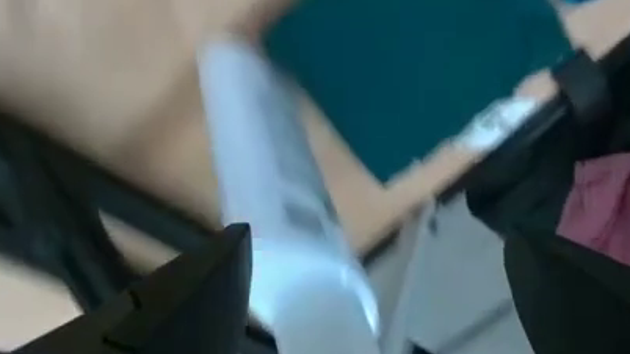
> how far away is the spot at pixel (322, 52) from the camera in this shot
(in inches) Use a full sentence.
The depth of the spot at pixel (322, 52) is 10.3in.
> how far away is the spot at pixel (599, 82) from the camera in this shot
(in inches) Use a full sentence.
The depth of the spot at pixel (599, 82) is 11.5in.
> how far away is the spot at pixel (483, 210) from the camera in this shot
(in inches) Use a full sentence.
The depth of the spot at pixel (483, 210) is 15.2in.
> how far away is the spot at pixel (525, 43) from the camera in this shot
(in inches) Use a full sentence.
The depth of the spot at pixel (525, 43) is 11.0in.
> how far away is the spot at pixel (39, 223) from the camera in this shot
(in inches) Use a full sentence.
The depth of the spot at pixel (39, 223) is 9.2in.
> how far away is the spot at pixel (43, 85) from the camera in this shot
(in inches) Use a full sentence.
The depth of the spot at pixel (43, 85) is 9.9in.
